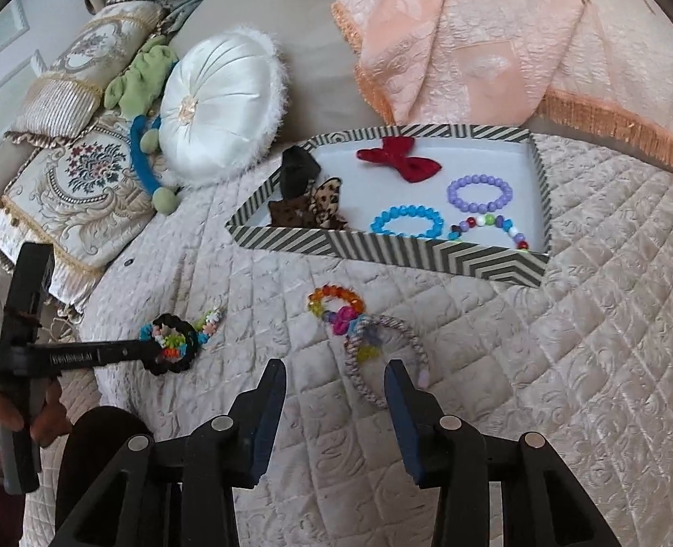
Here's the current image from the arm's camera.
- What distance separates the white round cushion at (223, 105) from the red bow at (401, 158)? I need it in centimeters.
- approximately 37 cm
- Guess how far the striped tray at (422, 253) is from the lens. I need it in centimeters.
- approximately 21 cm
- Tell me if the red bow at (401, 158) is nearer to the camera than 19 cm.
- no
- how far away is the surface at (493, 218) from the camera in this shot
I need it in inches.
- approximately 9 in
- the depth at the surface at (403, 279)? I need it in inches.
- approximately 9 in
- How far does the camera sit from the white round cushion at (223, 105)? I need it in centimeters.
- approximately 46 cm
